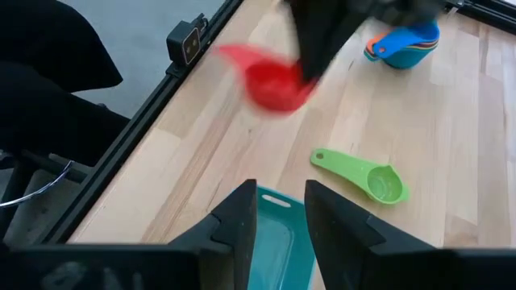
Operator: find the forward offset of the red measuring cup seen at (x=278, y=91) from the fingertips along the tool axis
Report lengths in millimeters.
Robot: 125 millimeters
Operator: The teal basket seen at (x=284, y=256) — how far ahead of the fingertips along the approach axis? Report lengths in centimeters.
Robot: 14.6 centimeters
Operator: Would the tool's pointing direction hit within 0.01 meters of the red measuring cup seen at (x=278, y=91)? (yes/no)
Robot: no
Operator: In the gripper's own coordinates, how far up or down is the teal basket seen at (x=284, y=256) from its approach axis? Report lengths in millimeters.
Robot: 179 millimeters down
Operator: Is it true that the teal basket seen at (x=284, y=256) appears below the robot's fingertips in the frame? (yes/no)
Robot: yes
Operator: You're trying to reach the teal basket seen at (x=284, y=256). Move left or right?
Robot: right
